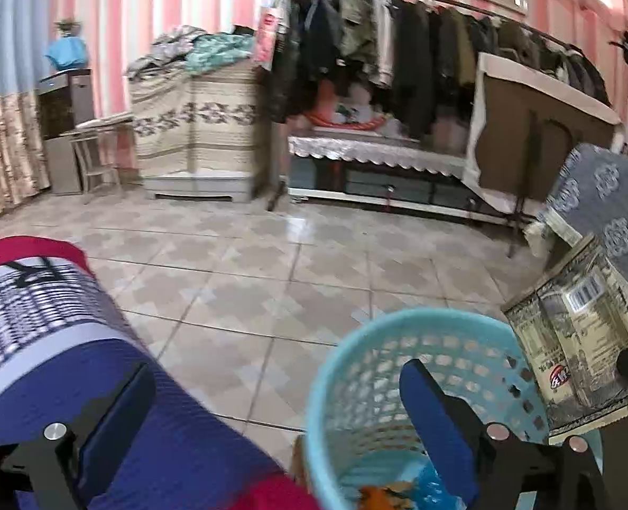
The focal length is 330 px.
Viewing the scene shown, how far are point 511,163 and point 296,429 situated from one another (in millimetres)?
1555

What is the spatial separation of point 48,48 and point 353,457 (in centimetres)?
331.7

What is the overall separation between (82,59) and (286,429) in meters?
2.83

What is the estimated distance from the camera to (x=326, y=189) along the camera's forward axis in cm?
188.8

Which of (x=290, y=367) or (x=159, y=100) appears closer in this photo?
(x=290, y=367)

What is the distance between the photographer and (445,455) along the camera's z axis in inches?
2.87

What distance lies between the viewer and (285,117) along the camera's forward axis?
5.158ft

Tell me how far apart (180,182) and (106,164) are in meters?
0.86

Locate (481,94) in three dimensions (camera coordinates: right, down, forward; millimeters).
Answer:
(825, -777, 1292)

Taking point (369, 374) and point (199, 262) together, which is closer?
point (369, 374)

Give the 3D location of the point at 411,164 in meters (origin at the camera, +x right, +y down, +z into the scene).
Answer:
(0.556, -0.513, 1.755)

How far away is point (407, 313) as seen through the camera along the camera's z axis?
0.28 metres

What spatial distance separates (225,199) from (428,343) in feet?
5.85

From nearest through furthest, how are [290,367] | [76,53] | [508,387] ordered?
1. [508,387]
2. [290,367]
3. [76,53]

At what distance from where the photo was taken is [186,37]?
4.996ft

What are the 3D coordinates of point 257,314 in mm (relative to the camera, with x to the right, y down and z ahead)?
(-182, 190, 1032)

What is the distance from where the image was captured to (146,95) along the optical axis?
1.56 metres

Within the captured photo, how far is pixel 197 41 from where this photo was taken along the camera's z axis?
4.964 feet

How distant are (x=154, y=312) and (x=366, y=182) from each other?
133.9cm

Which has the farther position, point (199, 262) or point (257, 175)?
point (257, 175)

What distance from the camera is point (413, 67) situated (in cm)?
138.4

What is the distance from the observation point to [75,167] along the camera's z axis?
1971 mm

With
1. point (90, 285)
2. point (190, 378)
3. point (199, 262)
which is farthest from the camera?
point (199, 262)
